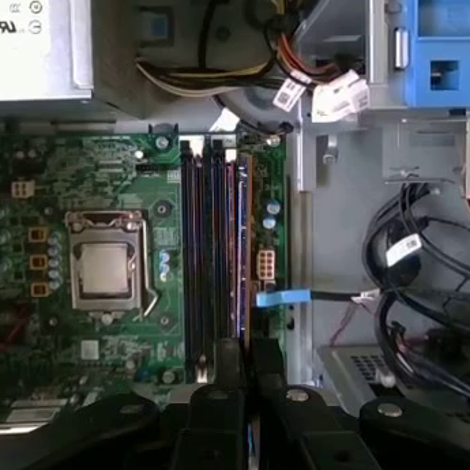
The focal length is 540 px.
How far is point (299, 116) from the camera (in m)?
0.356
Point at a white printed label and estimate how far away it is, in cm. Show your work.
Position in the image: (410, 243)
Edges: (385, 259), (420, 239)
Size in pixels = sqrt((420 - 385)^2 + (259 - 239)^2) = 40 px
Physical size ≈ 2.4 cm
Distance = focal length * physical size / size in pixels = 540 * 2.4 / 40 = 32.4 cm
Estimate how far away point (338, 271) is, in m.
0.374
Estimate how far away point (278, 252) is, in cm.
35.6
